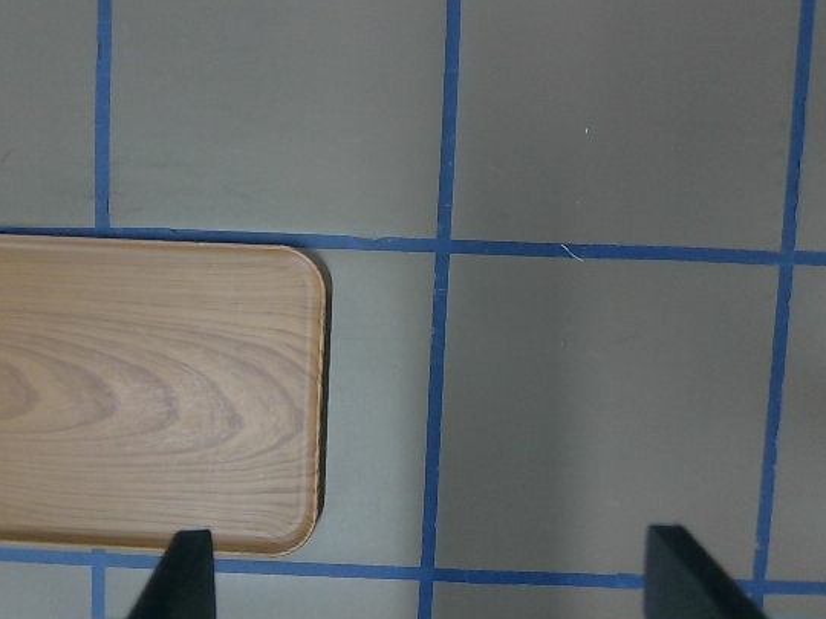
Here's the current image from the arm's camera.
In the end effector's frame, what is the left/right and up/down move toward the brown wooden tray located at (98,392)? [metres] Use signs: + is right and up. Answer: -0.211, -0.055
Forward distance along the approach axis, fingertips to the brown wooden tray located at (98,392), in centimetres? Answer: 34.8
